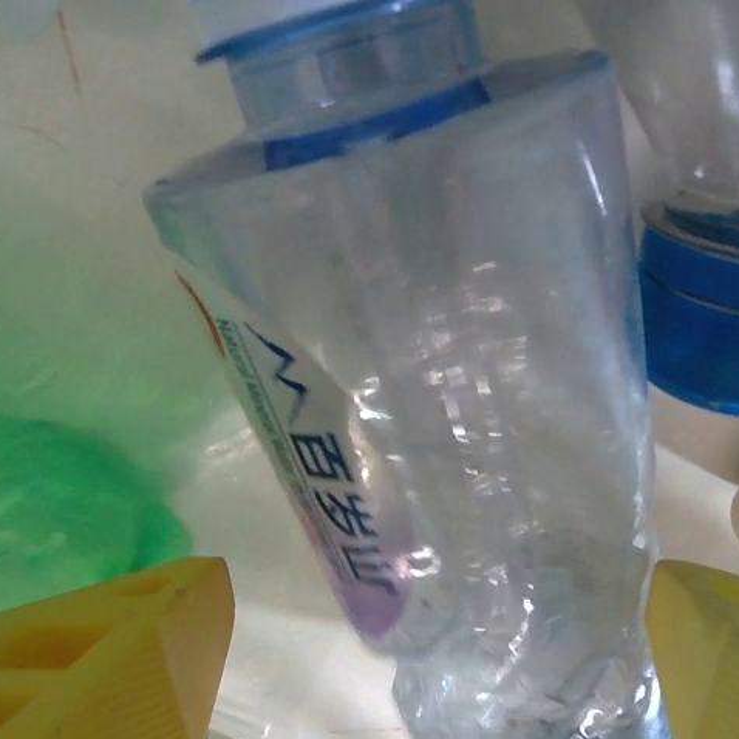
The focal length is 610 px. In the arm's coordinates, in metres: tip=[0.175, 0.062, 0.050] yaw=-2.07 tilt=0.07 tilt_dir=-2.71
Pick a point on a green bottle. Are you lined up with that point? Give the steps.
Green bottle: pixel (48, 514)
Going straight down, the gripper lands at: (429, 438)
Offset right in the image ≈ -0.084 m
Offset up in the image ≈ -0.016 m
Image right, in the arm's axes = (cos(yaw), sin(yaw)) = (cos(-2.07), sin(-2.07)) = (-0.479, -0.878)
Image up, in the arm's axes = (-sin(yaw), cos(yaw)) = (0.878, -0.479)
Move = offset right * image right + offset up * image up = -0.084 * (-0.479, -0.878) + (-0.016) * (0.878, -0.479) = (0.026, 0.081) m
Target = tip + move = (0.175, 0.062) + (0.026, 0.081) = (0.201, 0.143) m
Length of the move = sqrt(0.026^2 + 0.081^2) = 0.085 m
Lined up (within 0.02 m)? 0.085 >= 0.02, so no
